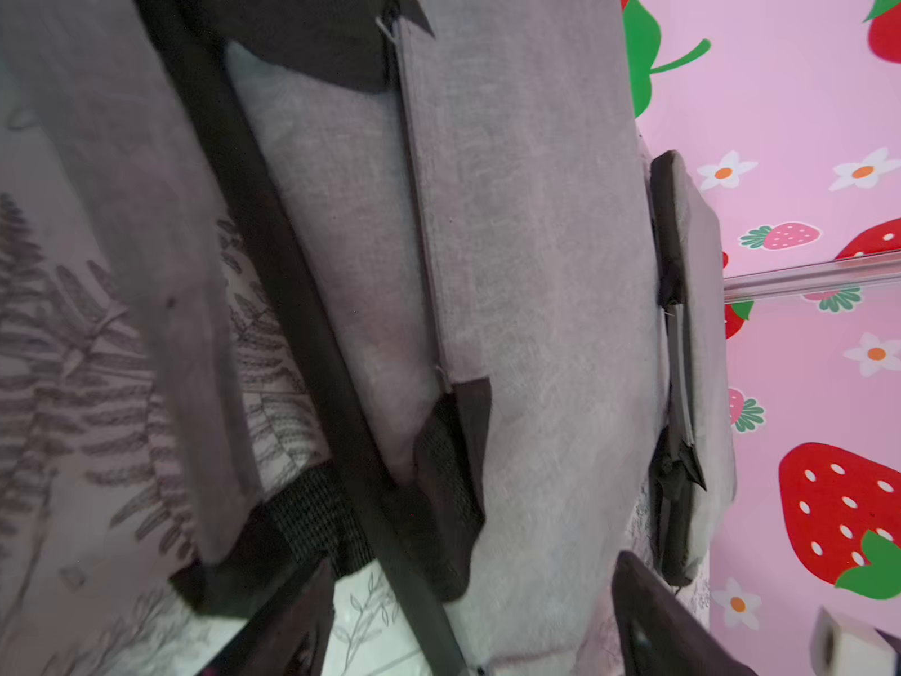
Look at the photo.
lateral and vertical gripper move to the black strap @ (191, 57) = 6 cm to the left, then 10 cm up
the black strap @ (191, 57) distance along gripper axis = 3 cm
